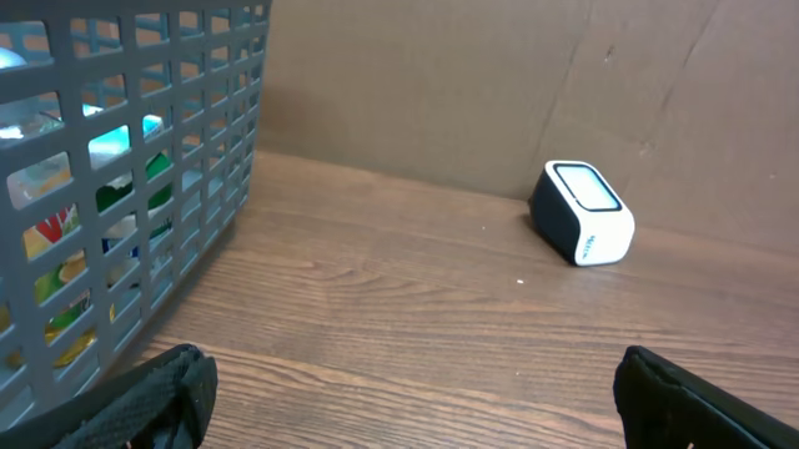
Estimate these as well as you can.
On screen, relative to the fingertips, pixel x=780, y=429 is lower.
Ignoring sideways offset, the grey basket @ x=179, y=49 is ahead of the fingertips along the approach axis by 0.16 metres.
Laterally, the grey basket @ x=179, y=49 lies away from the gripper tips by 0.11 metres to the left.
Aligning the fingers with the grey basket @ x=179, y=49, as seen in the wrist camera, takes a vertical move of 0.06 metres up.
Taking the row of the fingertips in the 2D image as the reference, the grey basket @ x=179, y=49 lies above it.
